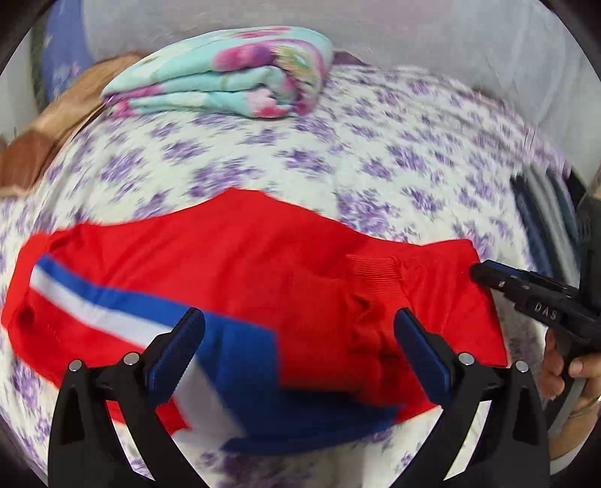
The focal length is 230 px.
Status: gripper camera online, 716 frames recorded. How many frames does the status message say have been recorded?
The status message says 716 frames have been recorded.
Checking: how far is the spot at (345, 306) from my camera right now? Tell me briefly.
It's about 14.7 cm away.
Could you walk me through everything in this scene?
A red garment with blue and white bands lies crumpled on a white cover printed with purple flowers. A rolled-up turquoise and pink floral blanket sits behind it, with brown fabric on the left and a stack of folded dark and grey cloth on the right. Black gripper fingers reach in from the bottom, and another black gripper held by a hand is at the right edge.
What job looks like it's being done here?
Handling or folding laundry.
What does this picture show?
It shows black grippers near a red, white and blue garment lying on a purple-flowered cover, with other fabrics around it.
